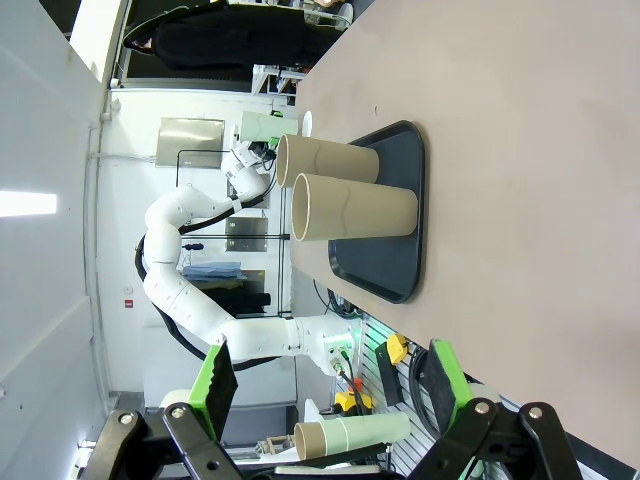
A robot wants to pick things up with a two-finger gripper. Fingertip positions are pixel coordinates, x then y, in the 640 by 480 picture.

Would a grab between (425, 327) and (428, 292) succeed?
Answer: No

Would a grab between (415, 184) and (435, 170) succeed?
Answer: No

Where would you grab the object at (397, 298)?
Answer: [[411, 265], [422, 305]]

